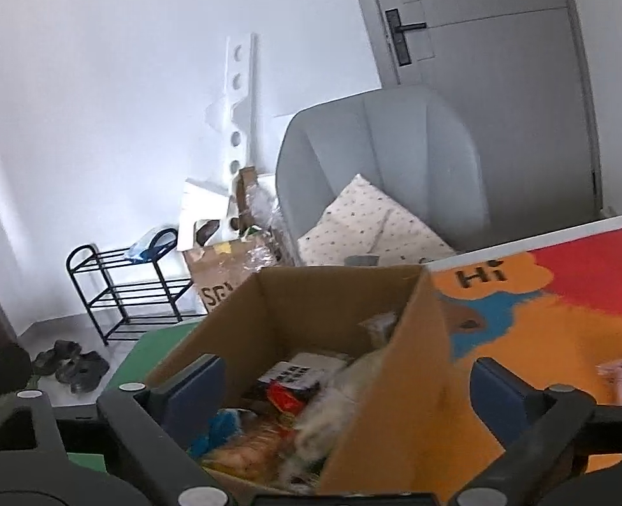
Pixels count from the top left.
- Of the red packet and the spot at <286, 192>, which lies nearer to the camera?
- The red packet.
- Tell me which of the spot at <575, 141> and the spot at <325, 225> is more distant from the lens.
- The spot at <575, 141>.
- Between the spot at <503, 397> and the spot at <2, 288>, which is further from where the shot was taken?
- The spot at <2, 288>.
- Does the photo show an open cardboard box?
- Yes.
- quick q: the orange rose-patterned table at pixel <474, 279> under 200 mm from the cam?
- I can't spot any orange rose-patterned table.
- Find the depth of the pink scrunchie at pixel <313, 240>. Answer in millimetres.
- This photo doesn't show any pink scrunchie.
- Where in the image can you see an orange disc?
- The camera can't see the orange disc from here.
